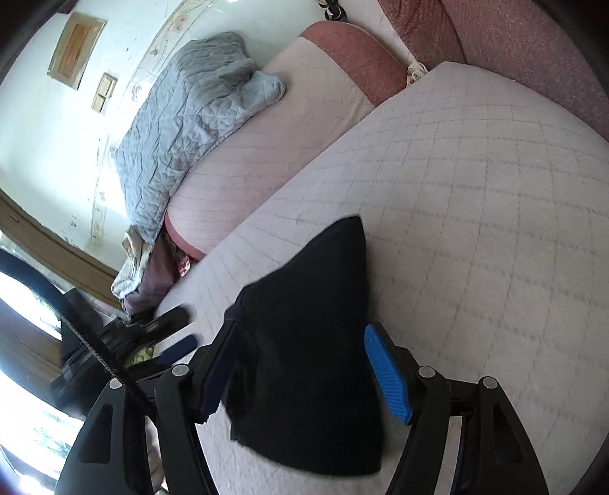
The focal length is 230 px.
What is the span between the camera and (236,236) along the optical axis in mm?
529

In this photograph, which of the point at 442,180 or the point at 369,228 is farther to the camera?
the point at 369,228

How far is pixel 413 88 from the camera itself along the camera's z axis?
29.8cm

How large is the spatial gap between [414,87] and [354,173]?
0.230m

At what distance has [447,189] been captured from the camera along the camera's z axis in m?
0.183

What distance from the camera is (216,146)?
466 mm

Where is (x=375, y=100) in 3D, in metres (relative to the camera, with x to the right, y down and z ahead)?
(0.141, -0.309, 0.354)

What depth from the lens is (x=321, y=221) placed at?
1.012ft

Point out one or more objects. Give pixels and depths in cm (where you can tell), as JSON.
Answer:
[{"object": "grey-blue blanket", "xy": [190, 110], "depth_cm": 37.6}, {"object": "window", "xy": [23, 381]}, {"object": "pants", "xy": [308, 343]}]

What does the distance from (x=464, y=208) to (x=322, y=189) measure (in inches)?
8.88

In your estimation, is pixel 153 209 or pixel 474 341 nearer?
pixel 474 341

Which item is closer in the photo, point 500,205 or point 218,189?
point 500,205

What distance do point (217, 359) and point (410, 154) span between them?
0.283m

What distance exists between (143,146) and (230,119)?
339 millimetres

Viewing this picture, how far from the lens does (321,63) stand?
1.064 feet

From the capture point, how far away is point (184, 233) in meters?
0.662

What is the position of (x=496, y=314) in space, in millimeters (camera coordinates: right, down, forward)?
(128, 34, 113)

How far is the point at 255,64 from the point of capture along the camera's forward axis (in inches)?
16.43
